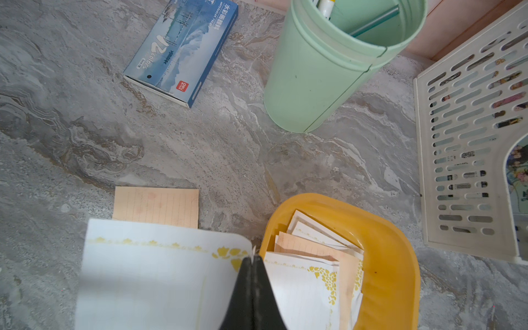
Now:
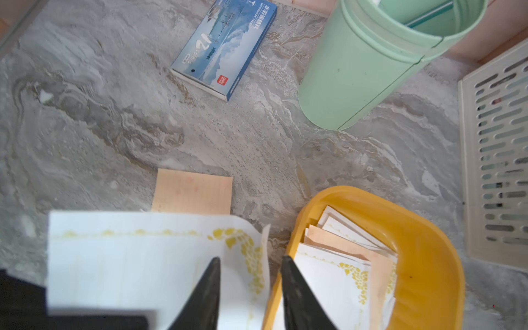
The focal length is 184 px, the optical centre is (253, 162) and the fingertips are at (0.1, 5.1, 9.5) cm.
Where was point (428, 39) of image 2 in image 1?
[373, 49]
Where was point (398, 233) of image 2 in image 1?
[363, 232]
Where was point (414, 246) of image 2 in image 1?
[377, 243]
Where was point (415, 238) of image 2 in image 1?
[378, 236]
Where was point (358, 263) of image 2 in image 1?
[327, 265]
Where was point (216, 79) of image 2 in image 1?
[175, 85]
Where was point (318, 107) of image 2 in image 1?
[282, 111]
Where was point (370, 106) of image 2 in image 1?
[331, 110]
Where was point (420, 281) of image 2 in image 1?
[384, 276]
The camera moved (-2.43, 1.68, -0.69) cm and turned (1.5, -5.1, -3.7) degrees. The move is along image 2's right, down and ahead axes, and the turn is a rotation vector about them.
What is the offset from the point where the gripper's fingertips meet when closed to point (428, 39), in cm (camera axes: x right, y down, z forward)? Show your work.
Match in image 1: (373, 49)
Lens distortion: small
With the camera's turn undone = (373, 49) rotated by (-1.5, 5.1, 3.7) degrees = (403, 57)
Parallax in x = 403 - 428 = -25 px
Pixels from centre = 403 - 253 = 150 px
Depth = (focal length * move right - pixels from centre * move ahead) / parallax = (184 * (-2.43) - 150 * (-0.69)) / (-25) = (-447.12 - (-103.5)) / (-25) = -343.62 / (-25) = 13.7 cm
Right of the camera: about 13.1 cm
Down from the camera: about -8.5 cm
From the fingertips = (right, down, depth) - fingertips = (13.1, -8.5, 13.7) - (0.1, 5.1, 9.5) = (13.0, -13.6, 4.2) cm
Between the fingers? no
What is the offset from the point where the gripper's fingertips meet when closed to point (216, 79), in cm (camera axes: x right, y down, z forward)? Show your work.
Match in image 1: (175, 85)
Lens distortion: small
With the camera's turn undone = (175, 85) rotated by (-1.5, 5.1, 3.7) degrees = (199, 89)
Parallax in x = 199 - 216 = -17 px
Pixels from centre = 199 - 253 = -54 px
Depth = (focal length * move right - pixels from centre * move ahead) / parallax = (184 * (-2.43) - (-54) * (-0.69)) / (-17) = (-447.12 - 37.26) / (-17) = -484.38 / (-17) = 28.5 cm
Right of the camera: about -5.7 cm
Down from the camera: about -12.1 cm
From the fingertips = (right, down, depth) - fingertips = (-5.7, -12.1, 28.5) - (0.1, 5.1, 9.5) = (-5.8, -17.2, 19.0) cm
Between the fingers? no
